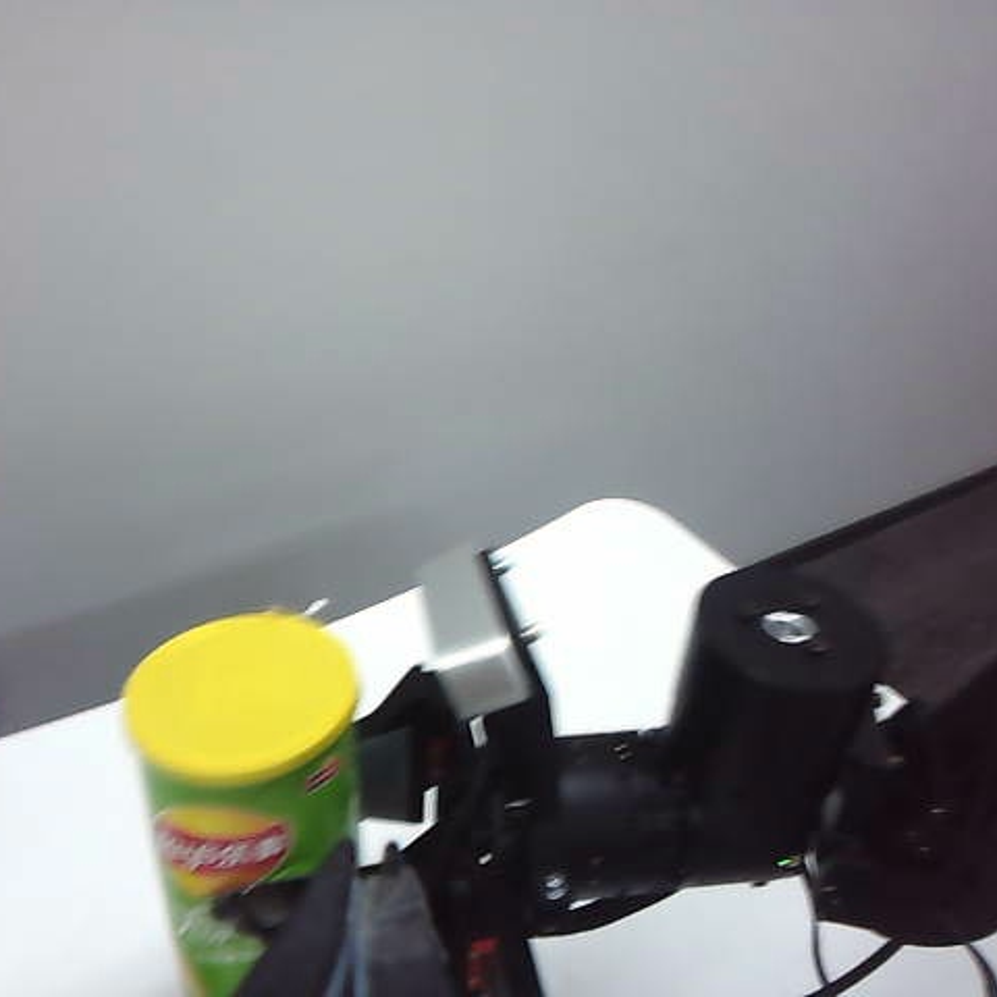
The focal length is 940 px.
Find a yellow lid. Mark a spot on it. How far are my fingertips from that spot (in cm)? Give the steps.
Where the fingertips would meet: pixel (363, 878), depth ≈ 9.5 cm
Yellow lid: pixel (241, 696), depth ≈ 28.8 cm
Forward = object depth - fingertip depth = 28.8 - 9.5 = 19.3 cm
Right of the fingertips ≈ -5.6 cm
Down from the fingertips ≈ 2.2 cm
Total distance = √(forward² + right² + down²) = √(19.3² + (-5.6)² + 2.2²) = 20.2 cm
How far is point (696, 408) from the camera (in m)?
1.304
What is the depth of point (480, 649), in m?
0.277
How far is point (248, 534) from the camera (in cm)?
98.5
